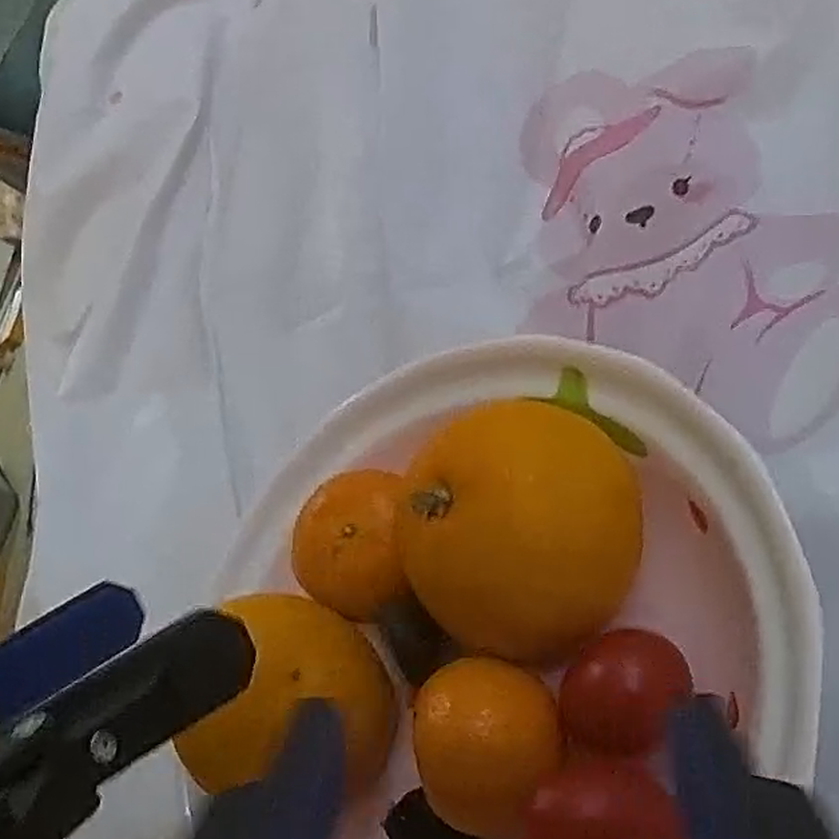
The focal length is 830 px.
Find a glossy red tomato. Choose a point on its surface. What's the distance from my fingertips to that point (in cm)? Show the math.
Where the fingertips would meet: pixel (512, 736), depth ≈ 12.9 cm
Glossy red tomato: pixel (629, 678), depth ≈ 17.2 cm
Forward = object depth − fingertip depth = 17.2 − 12.9 = 4.3 cm
Right of the fingertips ≈ 2.5 cm
Down from the fingertips ≈ -0.1 cm
Distance = √(forward² + right² + down²) = √(4.3² + 2.5² + (-0.1)²) = 5.0 cm
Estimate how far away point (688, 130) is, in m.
0.23
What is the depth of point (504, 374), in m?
0.23
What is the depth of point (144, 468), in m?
0.32
